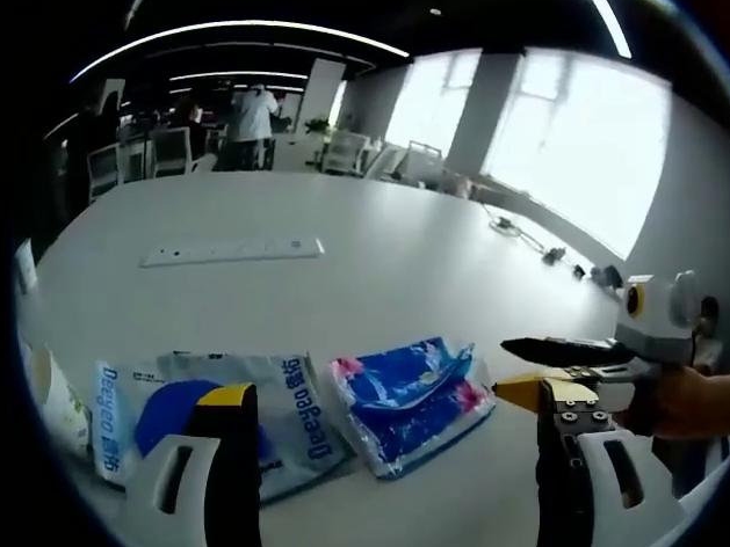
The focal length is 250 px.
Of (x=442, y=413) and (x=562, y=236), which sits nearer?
(x=442, y=413)

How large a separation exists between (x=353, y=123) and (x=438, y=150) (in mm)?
3488

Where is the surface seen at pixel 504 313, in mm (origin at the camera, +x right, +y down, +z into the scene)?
(220, 63, 343)

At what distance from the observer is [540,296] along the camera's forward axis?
430 mm

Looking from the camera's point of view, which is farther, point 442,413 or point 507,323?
point 507,323

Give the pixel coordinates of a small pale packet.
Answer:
[53, 396]

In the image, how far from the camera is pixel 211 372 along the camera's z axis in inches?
6.26

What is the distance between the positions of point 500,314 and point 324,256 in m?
0.289

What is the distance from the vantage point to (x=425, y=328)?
28.2 centimetres

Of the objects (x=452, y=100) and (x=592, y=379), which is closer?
(x=592, y=379)

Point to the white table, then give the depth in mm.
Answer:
(344, 275), 341 mm

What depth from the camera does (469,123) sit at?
227.4 cm

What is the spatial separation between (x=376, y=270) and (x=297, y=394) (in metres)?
0.238

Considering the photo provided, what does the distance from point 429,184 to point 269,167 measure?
6.122 ft

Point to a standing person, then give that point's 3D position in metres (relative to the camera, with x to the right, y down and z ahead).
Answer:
(253, 112), at (-1.158, -1.598, 1.892)

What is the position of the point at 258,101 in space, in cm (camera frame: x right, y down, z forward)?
(-111.4, -170.9, 184.0)

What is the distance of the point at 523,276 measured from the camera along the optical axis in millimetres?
498

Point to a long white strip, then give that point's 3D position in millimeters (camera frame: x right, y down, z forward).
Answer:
(231, 248), at (-206, -39, 338)

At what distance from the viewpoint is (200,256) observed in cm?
30.2

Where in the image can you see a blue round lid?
(165, 421)

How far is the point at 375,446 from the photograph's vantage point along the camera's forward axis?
5.41 inches

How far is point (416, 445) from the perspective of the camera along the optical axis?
15.1cm
